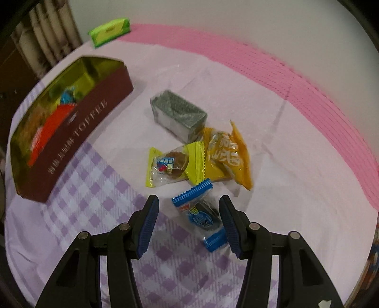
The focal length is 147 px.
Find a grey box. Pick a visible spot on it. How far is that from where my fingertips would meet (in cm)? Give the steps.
Where the fingertips would meet: at (188, 199), depth ≈ 12.9 cm
Grey box: at (178, 114), depth ≈ 13.8 cm
Ahead = object depth − fingertip depth = 13.8 − 12.9 = 0.9 cm
Right of the fingertips ≈ -0.9 cm
Down from the fingertips ≈ -8.0 cm
Straight-line distance = √(ahead² + right² + down²) = √(0.9² + (-0.9)² + (-8.0)²) = 8.1 cm
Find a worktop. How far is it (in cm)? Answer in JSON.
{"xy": [273, 166], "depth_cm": 15.0}
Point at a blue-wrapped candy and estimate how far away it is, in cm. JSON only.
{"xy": [201, 215], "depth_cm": 12.1}
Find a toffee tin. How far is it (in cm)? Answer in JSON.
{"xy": [71, 123], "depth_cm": 13.7}
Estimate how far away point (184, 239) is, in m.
0.123
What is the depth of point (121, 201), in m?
0.137
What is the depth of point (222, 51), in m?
0.242
